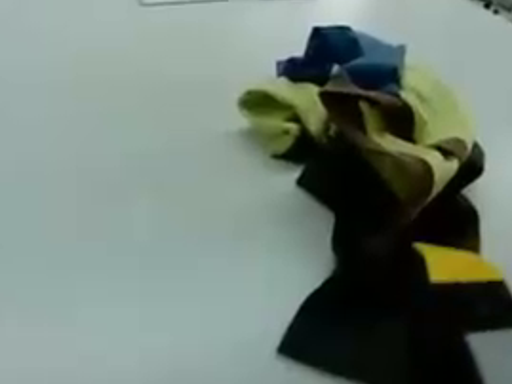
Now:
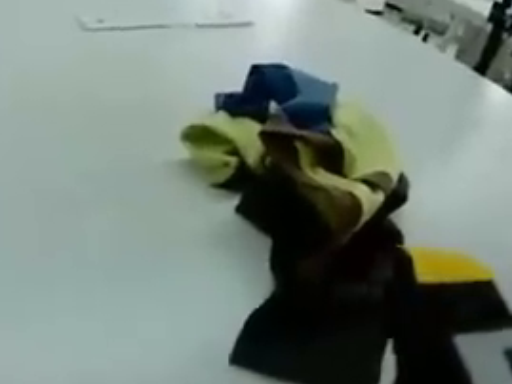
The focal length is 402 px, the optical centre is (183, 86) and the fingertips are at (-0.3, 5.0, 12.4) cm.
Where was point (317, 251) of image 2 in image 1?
[385, 227]
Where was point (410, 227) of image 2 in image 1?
[484, 205]
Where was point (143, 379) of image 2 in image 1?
[177, 370]
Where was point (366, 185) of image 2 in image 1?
[439, 152]
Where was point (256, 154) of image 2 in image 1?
[318, 121]
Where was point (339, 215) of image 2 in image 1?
[409, 184]
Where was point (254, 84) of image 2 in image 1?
[315, 48]
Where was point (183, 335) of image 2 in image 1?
[228, 321]
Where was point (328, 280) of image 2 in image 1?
[396, 259]
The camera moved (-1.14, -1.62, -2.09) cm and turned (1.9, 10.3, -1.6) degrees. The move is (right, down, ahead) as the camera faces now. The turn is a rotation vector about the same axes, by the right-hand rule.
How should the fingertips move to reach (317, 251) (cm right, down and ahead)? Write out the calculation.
Match in image 1: (385, 227)
Lens distortion: too large to triangulate
Depth ~ 22.5 cm
Right of the camera ~ 8.3 cm
Down from the camera ~ 10.3 cm
From the fingertips = (right, down, depth) - fingertips = (8.3, 10.3, 22.5) - (-0.3, 5.0, 12.4) = (8.6, 5.3, 10.1) cm
Would closing now pinch that exact spot? no
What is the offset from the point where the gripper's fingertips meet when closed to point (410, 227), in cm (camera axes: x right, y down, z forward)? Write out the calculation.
Match in image 1: (484, 205)
Lens distortion: too large to triangulate
Depth ~ 28.4 cm
Right of the camera ~ 19.0 cm
Down from the camera ~ 11.9 cm
From the fingertips = (right, down, depth) - fingertips = (19.0, 11.9, 28.4) - (-0.3, 5.0, 12.4) = (19.3, 6.9, 16.0) cm
Would closing now pinch that exact spot? no
